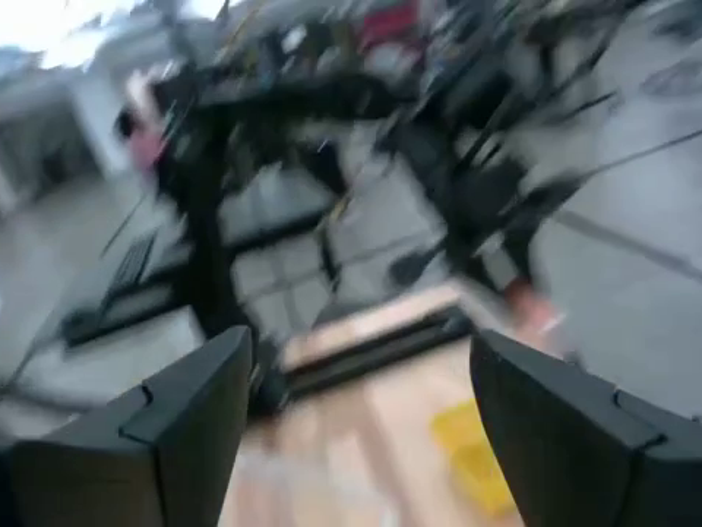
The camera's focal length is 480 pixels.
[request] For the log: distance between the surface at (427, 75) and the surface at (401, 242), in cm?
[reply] roughly 280.8 cm
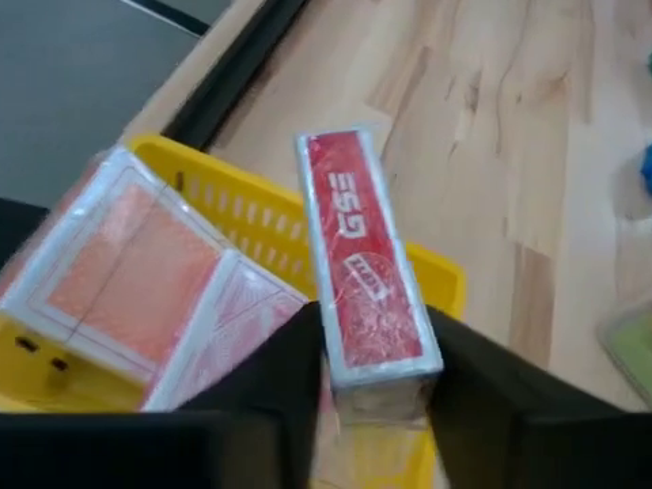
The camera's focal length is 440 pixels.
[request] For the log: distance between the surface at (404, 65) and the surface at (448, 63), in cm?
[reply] roughly 4.2 cm
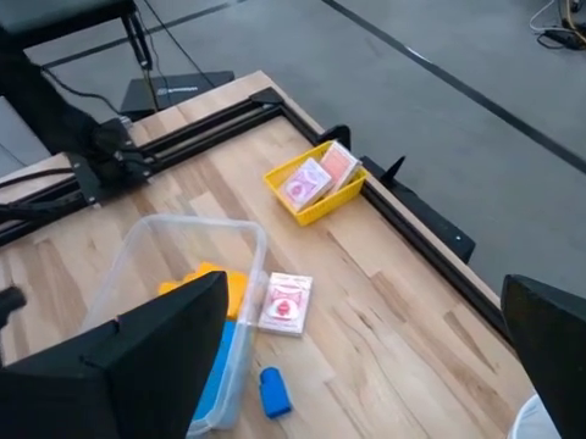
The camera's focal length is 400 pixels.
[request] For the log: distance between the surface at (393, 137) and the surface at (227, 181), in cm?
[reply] roughly 145.1 cm
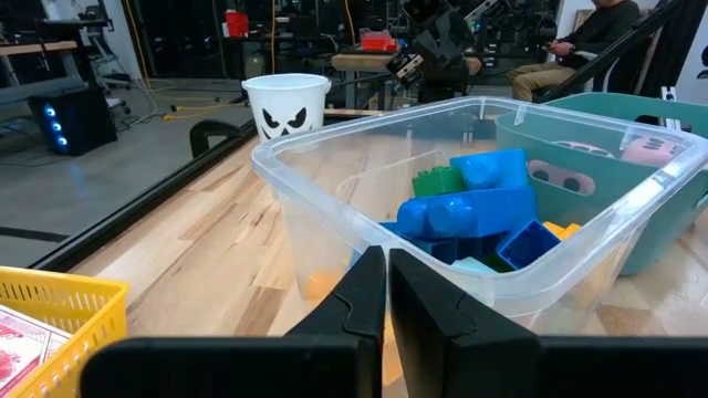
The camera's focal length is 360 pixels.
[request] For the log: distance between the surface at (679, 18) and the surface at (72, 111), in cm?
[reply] roughly 377.7 cm
